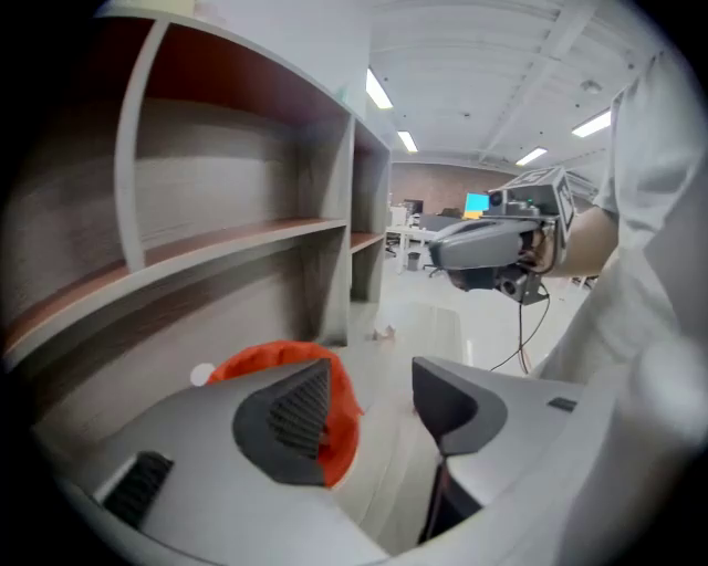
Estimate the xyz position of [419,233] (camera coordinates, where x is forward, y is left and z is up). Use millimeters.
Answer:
(2166, -777, 620)

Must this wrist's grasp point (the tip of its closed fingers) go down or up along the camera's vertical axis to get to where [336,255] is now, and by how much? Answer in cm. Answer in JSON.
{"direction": "up", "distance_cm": 10.3}

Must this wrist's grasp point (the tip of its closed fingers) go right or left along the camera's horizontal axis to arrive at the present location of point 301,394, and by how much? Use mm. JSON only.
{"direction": "left", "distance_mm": 42}

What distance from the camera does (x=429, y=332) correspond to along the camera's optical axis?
1.664 feet

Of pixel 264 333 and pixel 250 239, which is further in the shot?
pixel 264 333

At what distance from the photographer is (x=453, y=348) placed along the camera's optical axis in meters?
0.438

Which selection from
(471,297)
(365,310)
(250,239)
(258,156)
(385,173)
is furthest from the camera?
(471,297)

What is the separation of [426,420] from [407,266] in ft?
8.989

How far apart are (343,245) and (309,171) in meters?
0.175

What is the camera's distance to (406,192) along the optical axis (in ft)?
14.165

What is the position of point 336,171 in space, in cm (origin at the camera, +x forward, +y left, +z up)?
(28.4, 4.9, 20.5)

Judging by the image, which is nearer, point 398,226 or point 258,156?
point 258,156

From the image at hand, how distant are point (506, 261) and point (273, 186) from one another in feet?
1.231

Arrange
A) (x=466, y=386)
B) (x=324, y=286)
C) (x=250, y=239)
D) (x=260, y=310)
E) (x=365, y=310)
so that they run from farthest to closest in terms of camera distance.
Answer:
(x=365, y=310)
(x=324, y=286)
(x=260, y=310)
(x=250, y=239)
(x=466, y=386)

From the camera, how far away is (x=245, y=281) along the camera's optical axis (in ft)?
0.892

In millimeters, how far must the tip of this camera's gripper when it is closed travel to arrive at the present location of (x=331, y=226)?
226

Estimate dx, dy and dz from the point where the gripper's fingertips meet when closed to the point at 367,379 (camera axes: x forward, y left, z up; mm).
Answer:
(246, -4, -183)

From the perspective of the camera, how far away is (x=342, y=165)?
27.5cm

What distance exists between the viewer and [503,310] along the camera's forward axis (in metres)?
1.790

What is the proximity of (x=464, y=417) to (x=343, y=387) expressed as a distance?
13.0 centimetres

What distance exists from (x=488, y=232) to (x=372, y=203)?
46.6 centimetres

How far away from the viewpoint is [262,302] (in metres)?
0.318

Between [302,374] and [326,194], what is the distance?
1.040 feet

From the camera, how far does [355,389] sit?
331mm

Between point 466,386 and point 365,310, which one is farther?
point 365,310

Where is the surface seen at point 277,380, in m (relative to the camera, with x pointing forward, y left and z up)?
(0.073, 0.044, -0.053)

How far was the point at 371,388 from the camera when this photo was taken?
33.5 centimetres
